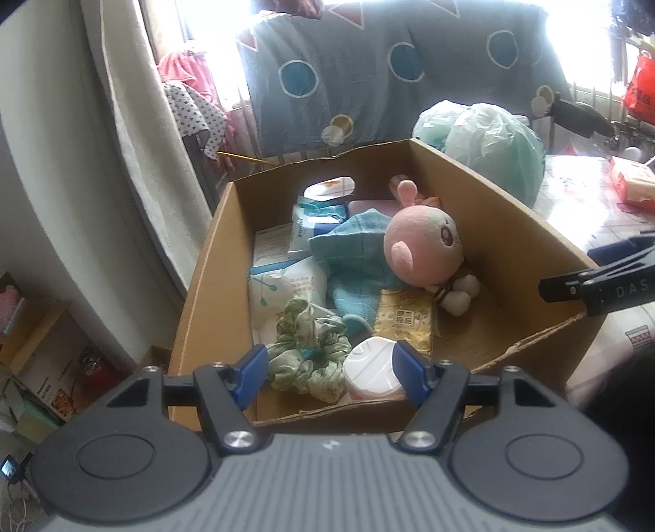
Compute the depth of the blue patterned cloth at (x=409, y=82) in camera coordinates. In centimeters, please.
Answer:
126.0
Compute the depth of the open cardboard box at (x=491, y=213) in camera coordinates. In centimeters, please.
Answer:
26.1
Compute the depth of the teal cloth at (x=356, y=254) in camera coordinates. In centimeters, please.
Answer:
36.6
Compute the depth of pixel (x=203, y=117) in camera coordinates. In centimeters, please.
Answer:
103.1
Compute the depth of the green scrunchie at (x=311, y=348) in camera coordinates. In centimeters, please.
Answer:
27.1
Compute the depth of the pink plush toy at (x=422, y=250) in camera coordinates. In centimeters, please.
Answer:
27.9
